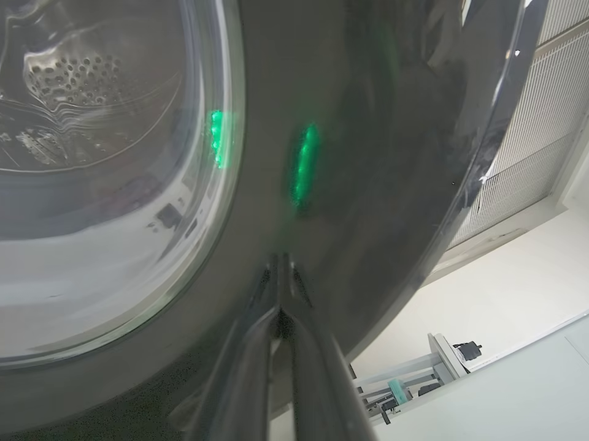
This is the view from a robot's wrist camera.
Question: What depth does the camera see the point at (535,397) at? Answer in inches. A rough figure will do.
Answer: About 44 in.

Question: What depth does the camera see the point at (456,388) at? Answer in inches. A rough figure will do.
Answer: About 50 in.

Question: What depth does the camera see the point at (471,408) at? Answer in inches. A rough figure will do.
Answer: About 47 in.

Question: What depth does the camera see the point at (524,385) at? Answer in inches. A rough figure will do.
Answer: About 45 in.

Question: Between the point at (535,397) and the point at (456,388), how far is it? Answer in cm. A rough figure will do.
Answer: Just about 27 cm.

